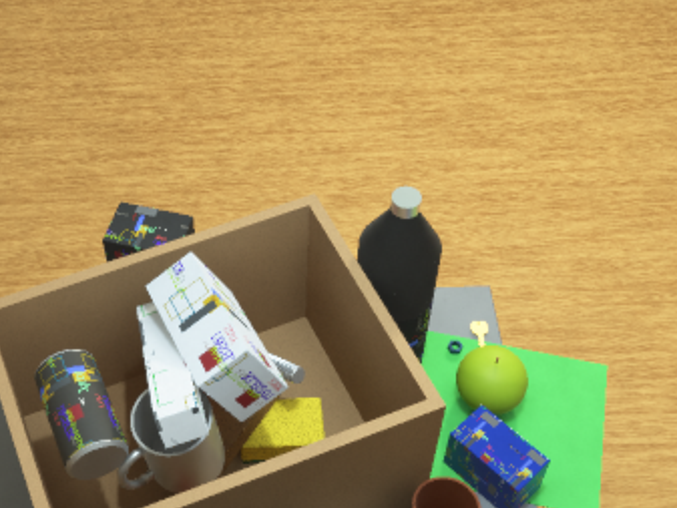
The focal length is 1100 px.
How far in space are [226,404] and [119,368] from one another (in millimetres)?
264

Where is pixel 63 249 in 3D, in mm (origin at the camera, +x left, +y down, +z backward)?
(588, -8, -2309)

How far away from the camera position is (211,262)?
1236 millimetres

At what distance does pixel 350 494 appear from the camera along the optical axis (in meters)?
1.147

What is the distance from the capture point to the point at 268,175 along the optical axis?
8.088ft

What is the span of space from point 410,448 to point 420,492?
0.091 meters

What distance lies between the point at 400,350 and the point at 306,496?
0.571 ft

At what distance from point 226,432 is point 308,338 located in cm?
20.9

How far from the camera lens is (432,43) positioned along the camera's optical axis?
2762mm

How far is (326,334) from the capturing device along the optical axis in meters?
1.345

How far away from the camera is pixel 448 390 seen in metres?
1.353

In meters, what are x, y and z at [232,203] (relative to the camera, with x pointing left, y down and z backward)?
(0.234, -0.110, -2.409)

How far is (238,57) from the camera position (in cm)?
270.9

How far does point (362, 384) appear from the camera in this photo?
1.274 m

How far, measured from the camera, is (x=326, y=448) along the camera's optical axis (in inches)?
41.31

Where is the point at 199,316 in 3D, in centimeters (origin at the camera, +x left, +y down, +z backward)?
(13.9, 6.3, -110.0)
